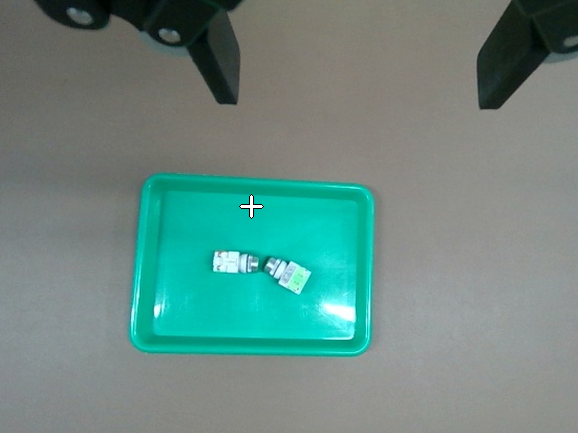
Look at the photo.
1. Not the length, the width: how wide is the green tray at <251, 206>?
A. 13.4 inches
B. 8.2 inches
A
